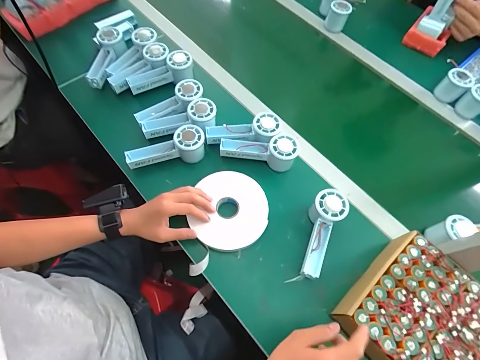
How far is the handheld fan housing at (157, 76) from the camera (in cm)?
60.6
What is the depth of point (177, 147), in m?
0.50
